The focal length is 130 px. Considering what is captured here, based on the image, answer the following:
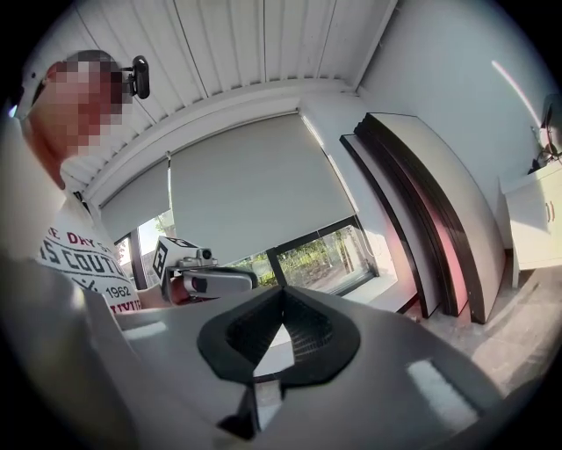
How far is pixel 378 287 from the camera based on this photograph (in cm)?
93.1

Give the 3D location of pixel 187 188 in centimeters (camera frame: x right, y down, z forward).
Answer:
(-99.8, -34.4, 116.2)

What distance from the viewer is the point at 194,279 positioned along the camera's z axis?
13.6 centimetres

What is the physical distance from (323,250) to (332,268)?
0.222m

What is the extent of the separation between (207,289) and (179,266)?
5.4 cm

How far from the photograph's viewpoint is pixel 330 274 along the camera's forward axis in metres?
1.272

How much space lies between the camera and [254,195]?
1191mm

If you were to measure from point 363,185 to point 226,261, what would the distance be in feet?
4.441

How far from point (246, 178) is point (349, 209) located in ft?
3.430

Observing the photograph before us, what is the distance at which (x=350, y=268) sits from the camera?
1.300 metres

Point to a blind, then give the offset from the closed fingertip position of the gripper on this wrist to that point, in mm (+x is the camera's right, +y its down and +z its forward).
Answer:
(255, 189), offset (-269, -358, 1095)

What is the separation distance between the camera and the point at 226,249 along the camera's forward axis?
3.558 ft

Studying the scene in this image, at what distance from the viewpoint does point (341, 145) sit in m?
1.091

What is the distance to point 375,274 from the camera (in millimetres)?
1114

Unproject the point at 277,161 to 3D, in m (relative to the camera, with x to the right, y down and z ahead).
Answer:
(-0.076, -0.615, 1.271)
